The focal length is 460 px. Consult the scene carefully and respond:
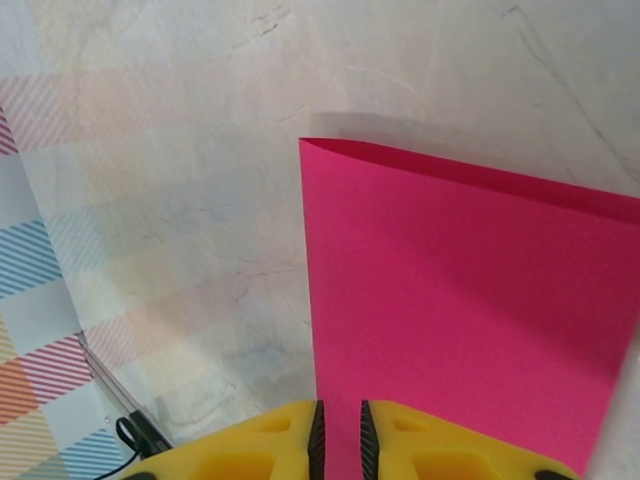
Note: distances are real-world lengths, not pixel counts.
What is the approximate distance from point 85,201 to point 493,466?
1.289ft

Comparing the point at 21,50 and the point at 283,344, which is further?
the point at 21,50

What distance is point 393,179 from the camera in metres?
0.120

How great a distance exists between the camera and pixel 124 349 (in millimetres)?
462

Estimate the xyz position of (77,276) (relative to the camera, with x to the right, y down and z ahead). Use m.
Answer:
(-0.270, 0.041, 0.518)

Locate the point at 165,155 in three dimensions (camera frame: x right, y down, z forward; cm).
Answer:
(-7.8, -4.3, 23.6)

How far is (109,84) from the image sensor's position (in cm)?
26.2

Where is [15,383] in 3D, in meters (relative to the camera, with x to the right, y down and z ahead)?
(-0.410, 0.193, 0.623)

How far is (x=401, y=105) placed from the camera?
117 millimetres

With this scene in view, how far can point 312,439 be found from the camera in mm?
75

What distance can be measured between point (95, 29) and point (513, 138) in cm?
23.9

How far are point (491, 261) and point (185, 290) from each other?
0.211m

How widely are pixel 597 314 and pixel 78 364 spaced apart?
731 mm

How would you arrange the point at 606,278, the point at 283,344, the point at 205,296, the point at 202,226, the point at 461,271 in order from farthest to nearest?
the point at 205,296, the point at 202,226, the point at 283,344, the point at 461,271, the point at 606,278

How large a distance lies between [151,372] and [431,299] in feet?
1.157

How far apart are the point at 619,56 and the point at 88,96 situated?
0.298m

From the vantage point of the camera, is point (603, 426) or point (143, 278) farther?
point (143, 278)

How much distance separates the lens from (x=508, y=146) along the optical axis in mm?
99

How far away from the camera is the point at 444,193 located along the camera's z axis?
4.33 inches

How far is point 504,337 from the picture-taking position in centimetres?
11.1

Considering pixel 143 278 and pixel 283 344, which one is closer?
pixel 283 344

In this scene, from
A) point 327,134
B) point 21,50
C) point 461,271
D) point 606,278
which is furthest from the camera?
point 21,50

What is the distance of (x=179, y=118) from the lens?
0.690 ft
